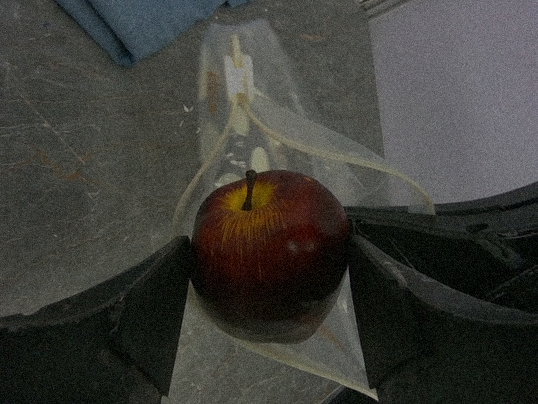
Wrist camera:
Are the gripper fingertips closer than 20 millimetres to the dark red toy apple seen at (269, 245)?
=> Nope.
